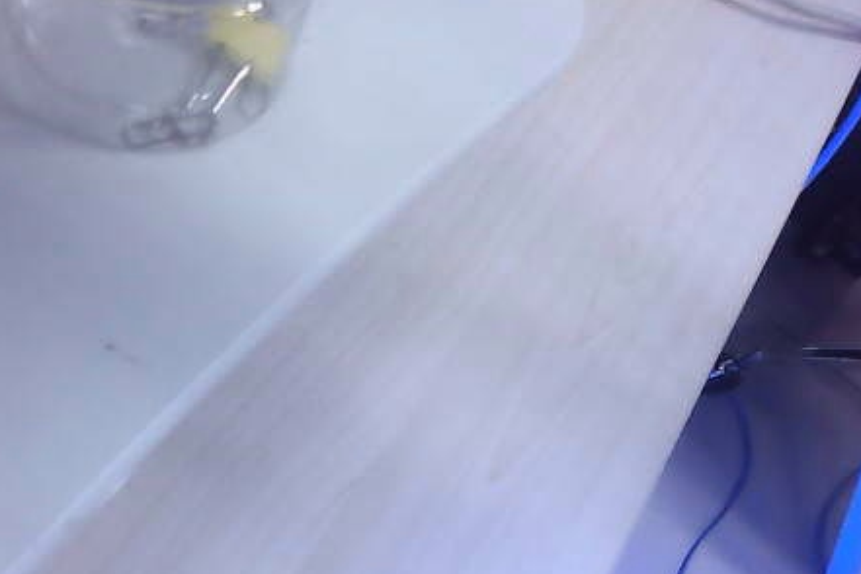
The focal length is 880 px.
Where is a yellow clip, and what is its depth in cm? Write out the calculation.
Pixel: (250, 40)
Opposite edges: (214, 14), (281, 61)
Size in the image = sqrt((281 - 214)**2 + (61 - 14)**2) = 82 px
Physical size ~ 2.6 cm
Depth = focal length * physical size / size in the image = 880 * 2.6 / 82 = 27.9 cm
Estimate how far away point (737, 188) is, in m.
0.434
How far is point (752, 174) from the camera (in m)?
0.442
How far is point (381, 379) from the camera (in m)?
0.328
